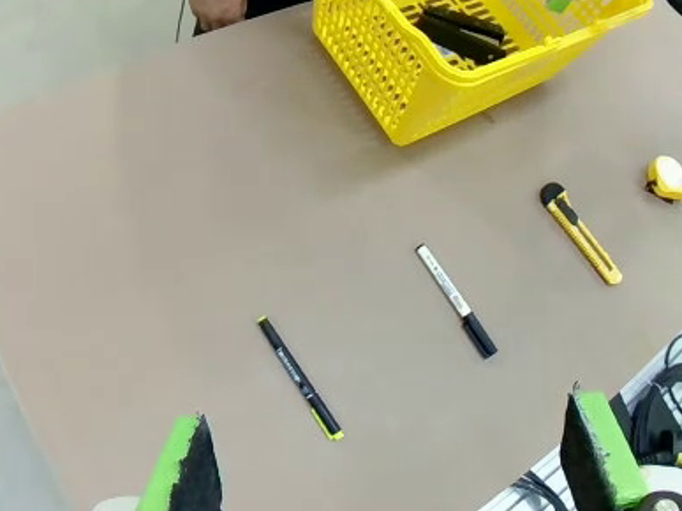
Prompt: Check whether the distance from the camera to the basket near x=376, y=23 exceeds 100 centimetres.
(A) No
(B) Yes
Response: A

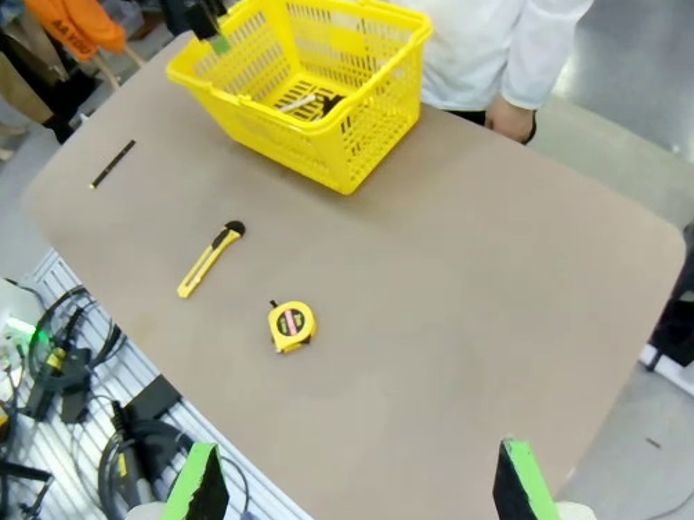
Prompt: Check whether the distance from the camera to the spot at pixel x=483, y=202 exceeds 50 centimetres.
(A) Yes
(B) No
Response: A

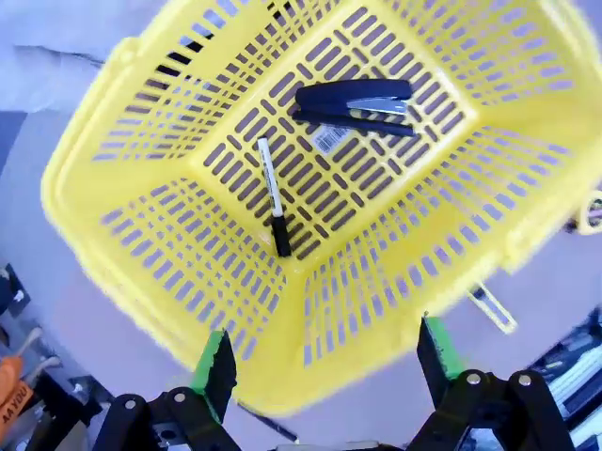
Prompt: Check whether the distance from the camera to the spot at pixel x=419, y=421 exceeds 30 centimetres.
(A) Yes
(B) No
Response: A

